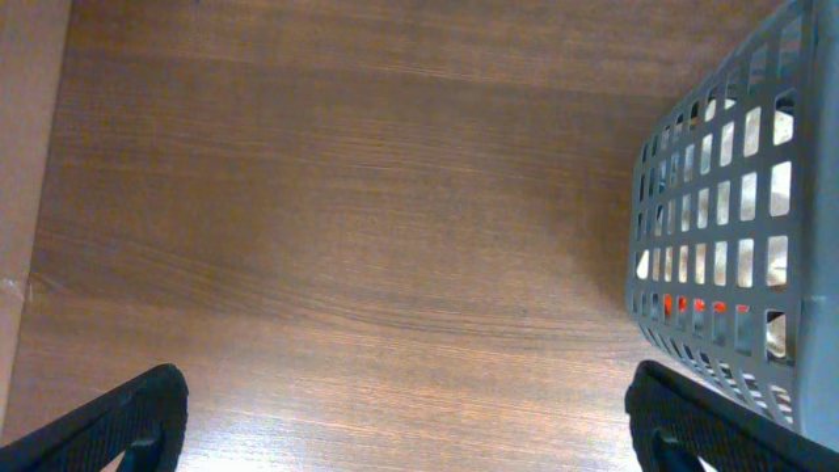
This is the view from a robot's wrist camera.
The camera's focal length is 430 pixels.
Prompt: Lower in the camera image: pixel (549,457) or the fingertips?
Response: Pixel (549,457).

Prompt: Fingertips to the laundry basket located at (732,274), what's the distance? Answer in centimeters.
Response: 20.7 cm.

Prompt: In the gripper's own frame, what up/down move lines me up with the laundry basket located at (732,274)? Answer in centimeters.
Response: Down by 4.3 cm.

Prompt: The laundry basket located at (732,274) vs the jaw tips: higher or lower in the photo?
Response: Higher.

